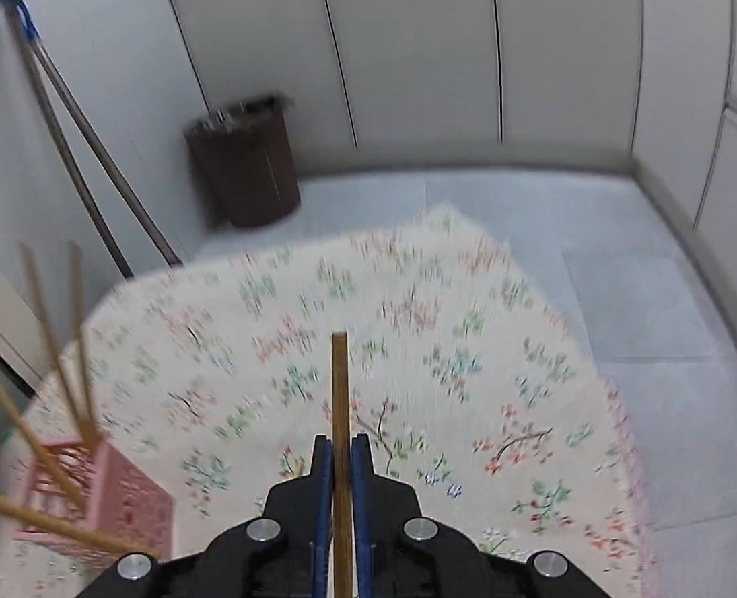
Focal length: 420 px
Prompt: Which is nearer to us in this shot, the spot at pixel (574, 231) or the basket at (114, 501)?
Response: The basket at (114, 501)

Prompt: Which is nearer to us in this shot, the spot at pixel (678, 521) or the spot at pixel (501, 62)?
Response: The spot at pixel (678, 521)

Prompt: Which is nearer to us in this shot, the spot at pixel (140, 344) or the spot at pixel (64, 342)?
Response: The spot at pixel (140, 344)

